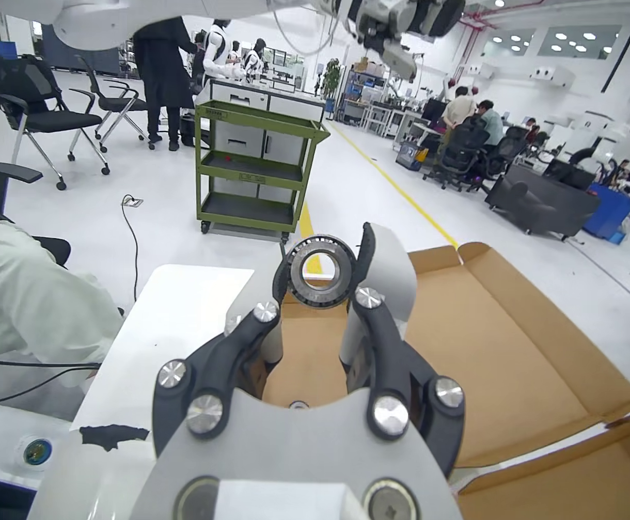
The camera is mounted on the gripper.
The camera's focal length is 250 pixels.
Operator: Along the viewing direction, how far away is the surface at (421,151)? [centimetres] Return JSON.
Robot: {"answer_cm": 352.4}
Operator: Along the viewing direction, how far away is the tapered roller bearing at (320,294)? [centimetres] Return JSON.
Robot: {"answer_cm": 12.5}
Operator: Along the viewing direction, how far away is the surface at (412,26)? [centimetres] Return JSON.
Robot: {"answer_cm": 30.5}
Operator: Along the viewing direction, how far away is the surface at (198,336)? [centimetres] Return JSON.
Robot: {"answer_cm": 42.3}
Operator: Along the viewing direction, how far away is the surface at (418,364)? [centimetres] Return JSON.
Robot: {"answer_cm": 7.8}
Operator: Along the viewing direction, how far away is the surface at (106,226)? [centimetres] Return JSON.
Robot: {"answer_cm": 138.7}
